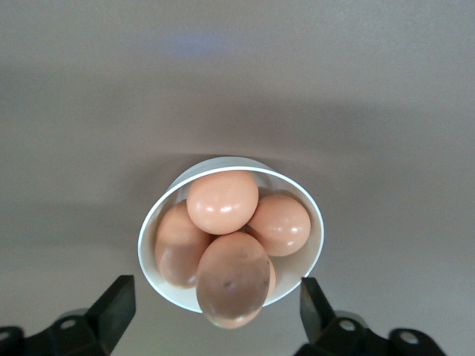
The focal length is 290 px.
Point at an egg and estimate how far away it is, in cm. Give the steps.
Location: (223, 198)
Endpoints: (187, 210), (258, 196)
Size in the image = sqrt((258 - 187)^2 + (210 - 196)^2) = 72 px
True size: about 4.2 cm
Distance = focal length * true size / size in the image = 290 * 4.2 / 72 = 16.9 cm
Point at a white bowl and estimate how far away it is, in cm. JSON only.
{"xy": [295, 266], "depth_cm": 20.3}
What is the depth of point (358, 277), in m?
0.27
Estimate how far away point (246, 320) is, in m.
0.15
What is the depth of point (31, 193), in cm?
19.3
